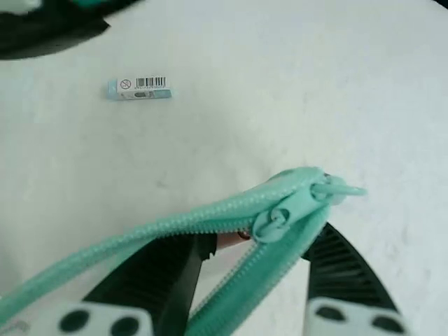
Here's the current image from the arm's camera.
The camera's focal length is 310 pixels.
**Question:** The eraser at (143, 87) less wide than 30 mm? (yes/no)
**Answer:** yes

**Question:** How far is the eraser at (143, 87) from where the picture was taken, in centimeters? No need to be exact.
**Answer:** 29 cm

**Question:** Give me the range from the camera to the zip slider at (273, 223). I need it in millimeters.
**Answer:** 103 mm

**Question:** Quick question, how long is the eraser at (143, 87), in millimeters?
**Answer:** 55 mm

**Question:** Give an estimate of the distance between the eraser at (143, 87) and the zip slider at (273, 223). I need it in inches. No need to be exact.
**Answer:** 9 in

